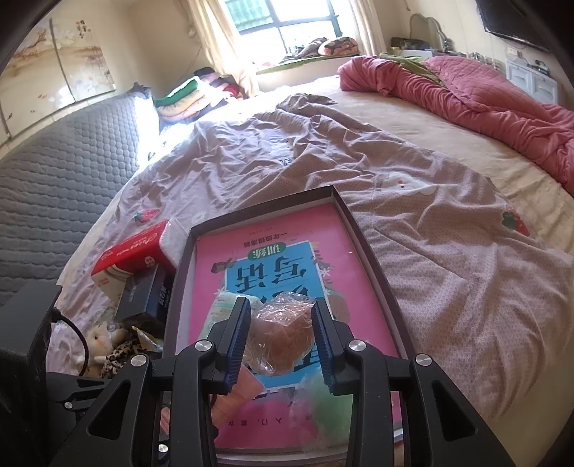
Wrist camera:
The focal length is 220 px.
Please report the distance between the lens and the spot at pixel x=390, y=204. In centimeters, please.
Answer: Its depth is about 27.4 cm.
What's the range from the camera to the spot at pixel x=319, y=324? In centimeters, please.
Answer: The depth is 9.7 cm.
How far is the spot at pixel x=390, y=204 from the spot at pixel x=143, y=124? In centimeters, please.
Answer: Estimated: 166.4 cm.
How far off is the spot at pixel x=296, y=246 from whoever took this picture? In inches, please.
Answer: 10.9 in from the camera.
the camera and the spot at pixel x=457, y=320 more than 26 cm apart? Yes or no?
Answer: No.
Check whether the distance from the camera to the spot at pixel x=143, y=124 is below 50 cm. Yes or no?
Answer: No.
